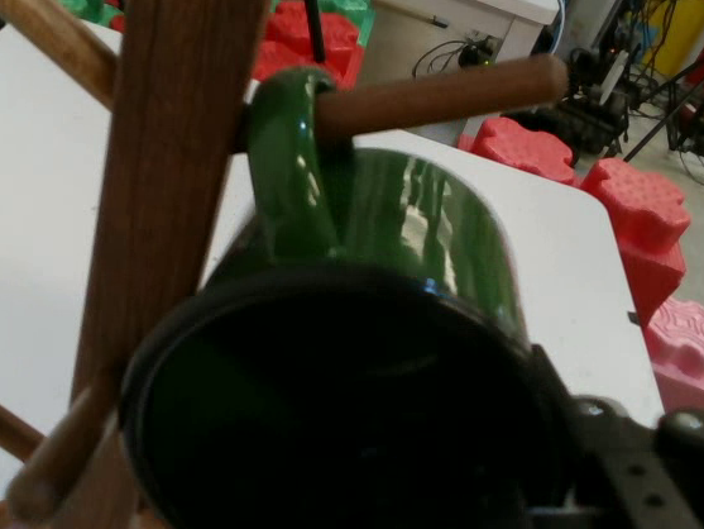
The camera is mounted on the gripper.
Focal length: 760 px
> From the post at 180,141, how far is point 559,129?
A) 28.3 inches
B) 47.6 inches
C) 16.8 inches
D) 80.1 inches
D)
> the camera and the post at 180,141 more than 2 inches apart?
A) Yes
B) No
A)
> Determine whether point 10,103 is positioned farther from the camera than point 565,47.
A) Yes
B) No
B)
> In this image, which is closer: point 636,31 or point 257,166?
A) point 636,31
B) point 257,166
B)
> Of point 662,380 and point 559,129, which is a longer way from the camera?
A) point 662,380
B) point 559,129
B)
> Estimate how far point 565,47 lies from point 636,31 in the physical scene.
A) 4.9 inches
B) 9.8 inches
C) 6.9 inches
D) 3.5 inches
B)
